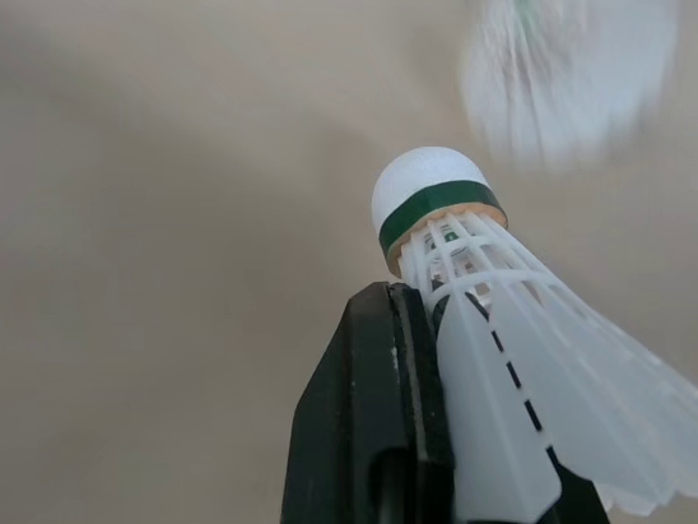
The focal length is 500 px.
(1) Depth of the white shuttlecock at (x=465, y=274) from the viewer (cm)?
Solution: 8.3 cm
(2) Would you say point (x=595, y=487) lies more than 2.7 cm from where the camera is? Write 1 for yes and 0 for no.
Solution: 1
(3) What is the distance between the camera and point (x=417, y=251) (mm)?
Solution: 92 mm
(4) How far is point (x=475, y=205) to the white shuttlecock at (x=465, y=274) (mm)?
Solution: 18 mm
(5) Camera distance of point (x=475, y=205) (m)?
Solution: 0.094 m
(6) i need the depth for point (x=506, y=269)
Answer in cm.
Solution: 8.1 cm
